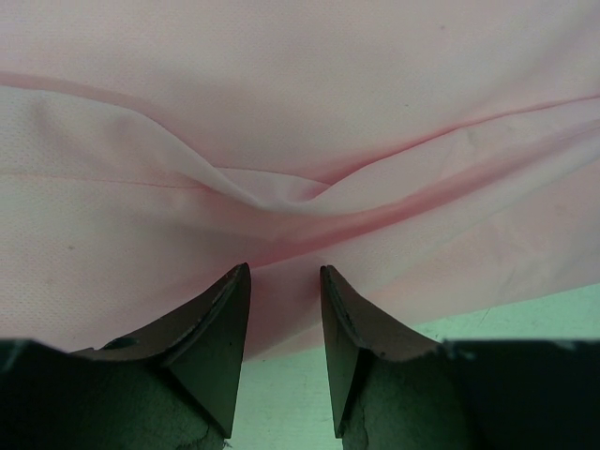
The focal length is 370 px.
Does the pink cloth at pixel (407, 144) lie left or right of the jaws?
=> right
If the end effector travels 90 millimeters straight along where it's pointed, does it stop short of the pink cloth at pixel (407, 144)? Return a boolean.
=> false
